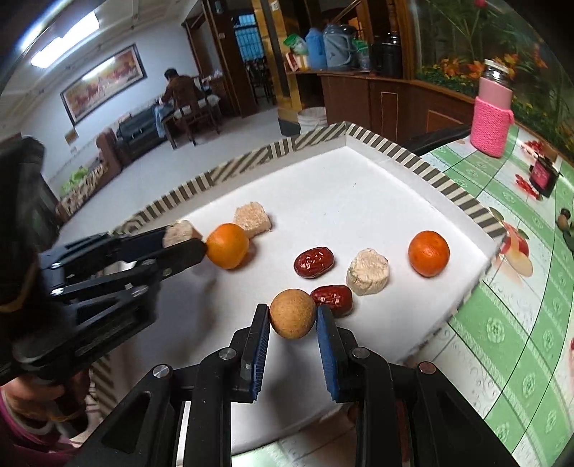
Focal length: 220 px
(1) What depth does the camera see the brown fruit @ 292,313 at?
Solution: About 108 millimeters
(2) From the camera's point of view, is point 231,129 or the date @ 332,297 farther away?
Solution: Point 231,129
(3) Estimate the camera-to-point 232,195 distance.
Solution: About 228 millimeters
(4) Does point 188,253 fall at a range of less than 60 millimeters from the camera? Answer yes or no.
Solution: No
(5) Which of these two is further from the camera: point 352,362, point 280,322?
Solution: Point 280,322
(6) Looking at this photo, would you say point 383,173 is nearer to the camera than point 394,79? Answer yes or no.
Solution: Yes
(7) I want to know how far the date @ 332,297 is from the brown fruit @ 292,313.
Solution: About 32 millimeters
